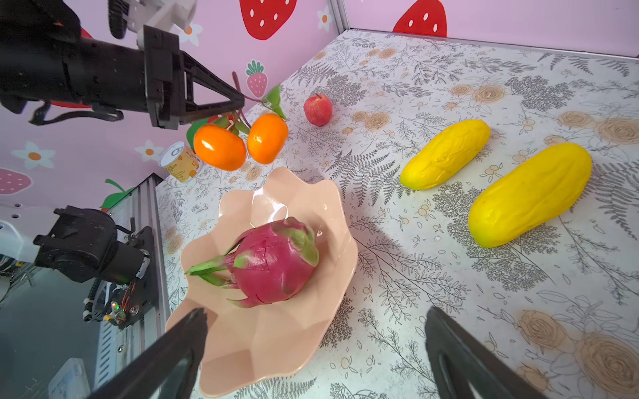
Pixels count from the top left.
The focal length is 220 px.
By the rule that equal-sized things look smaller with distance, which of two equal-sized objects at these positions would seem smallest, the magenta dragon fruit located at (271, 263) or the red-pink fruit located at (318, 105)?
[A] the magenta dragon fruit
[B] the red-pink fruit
[B] the red-pink fruit
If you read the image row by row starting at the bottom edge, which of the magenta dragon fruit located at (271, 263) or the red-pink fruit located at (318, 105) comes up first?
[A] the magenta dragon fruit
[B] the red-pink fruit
[A] the magenta dragon fruit
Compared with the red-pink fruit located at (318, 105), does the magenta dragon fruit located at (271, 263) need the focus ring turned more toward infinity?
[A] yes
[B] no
[B] no
